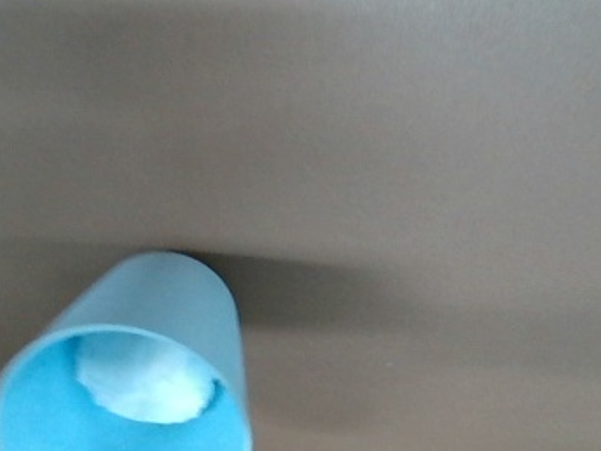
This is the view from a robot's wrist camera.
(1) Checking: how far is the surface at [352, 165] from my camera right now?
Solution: 25.2 cm
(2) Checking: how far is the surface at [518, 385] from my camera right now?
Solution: 28.3 cm
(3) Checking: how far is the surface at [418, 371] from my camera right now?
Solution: 28.1 cm
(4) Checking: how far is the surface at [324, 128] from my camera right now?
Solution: 24.7 cm
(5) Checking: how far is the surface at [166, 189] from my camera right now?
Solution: 25.4 cm
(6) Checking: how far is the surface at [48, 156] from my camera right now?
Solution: 25.0 cm
